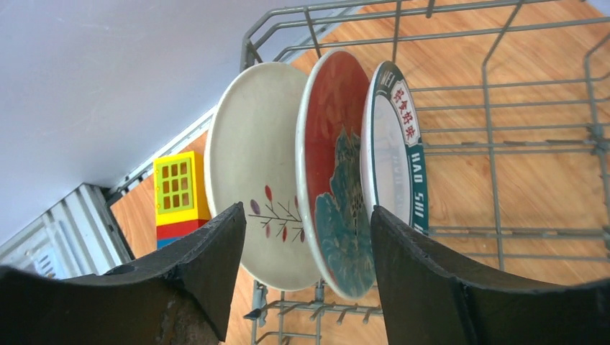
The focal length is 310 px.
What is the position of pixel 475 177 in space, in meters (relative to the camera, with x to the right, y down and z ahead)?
(0.206, 0.002, 0.386)

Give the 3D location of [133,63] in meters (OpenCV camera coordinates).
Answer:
(-0.217, -0.137, 0.378)

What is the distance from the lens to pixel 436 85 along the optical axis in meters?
0.417

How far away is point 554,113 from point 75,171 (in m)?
0.670

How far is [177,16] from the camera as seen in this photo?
0.361 meters

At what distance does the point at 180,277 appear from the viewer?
2.92 inches

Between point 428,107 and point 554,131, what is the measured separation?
152 millimetres

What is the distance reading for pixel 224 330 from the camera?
0.114m

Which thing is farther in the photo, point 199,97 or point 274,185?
point 199,97

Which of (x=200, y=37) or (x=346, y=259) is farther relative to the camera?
(x=200, y=37)

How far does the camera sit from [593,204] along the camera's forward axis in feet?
1.162

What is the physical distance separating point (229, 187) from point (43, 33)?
0.830ft

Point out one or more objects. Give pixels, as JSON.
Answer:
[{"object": "grey wire dish rack", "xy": [503, 144]}]

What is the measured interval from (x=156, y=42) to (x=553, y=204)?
20.14 inches

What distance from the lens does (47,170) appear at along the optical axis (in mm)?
434

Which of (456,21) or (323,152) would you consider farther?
(456,21)

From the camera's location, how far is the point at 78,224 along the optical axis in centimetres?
48.5

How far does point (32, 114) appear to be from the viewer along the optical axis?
1.164ft
